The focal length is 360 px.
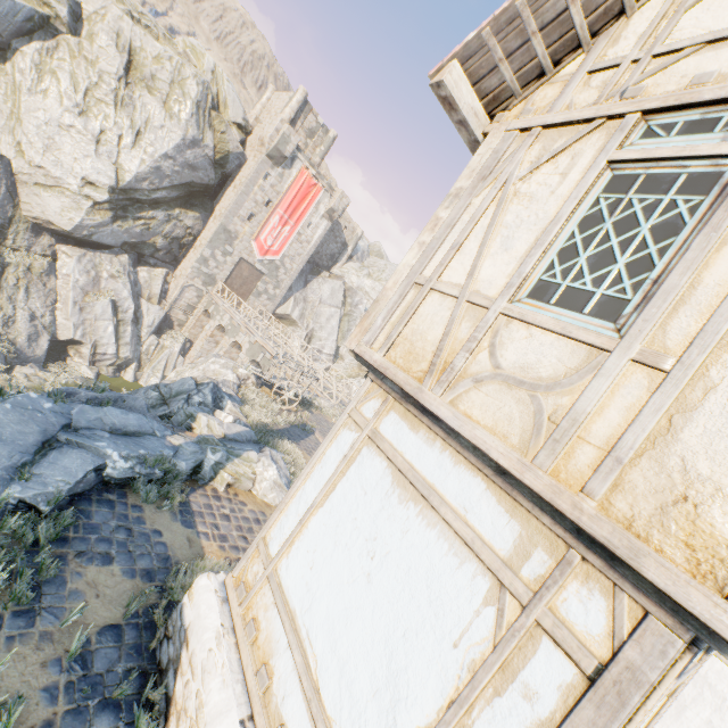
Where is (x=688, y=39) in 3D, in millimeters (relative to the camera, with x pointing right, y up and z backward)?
(2650, 2650, -2971)

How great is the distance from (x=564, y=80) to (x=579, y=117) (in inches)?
39.5

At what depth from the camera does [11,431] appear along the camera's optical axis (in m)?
5.12

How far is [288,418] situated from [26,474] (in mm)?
9520

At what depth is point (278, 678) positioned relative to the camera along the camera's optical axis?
3.16 metres

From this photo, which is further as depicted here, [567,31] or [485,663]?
[567,31]

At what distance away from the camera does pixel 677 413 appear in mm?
1930

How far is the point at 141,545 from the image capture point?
5.16m

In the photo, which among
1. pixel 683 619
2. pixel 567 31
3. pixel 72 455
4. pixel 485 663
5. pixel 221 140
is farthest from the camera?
pixel 221 140

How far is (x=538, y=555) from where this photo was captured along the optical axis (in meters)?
2.25

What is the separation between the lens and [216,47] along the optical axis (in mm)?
74062

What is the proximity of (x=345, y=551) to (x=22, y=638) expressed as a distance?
3.23 m

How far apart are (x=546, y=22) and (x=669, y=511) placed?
4557mm

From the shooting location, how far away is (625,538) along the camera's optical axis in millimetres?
1816

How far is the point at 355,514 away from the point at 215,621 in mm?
1921

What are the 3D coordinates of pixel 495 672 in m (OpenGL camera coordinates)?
(0.77, -1.80, -2.12)

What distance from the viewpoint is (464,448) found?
2838mm

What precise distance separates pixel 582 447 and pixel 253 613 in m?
3.53

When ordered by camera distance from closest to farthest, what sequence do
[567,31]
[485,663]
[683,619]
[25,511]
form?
1. [683,619]
2. [485,663]
3. [567,31]
4. [25,511]

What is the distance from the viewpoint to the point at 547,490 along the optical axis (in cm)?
214

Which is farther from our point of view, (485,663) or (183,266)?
(183,266)

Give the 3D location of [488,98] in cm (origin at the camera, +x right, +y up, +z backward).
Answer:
(144, 307, -421)

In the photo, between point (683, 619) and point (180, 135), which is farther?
point (180, 135)
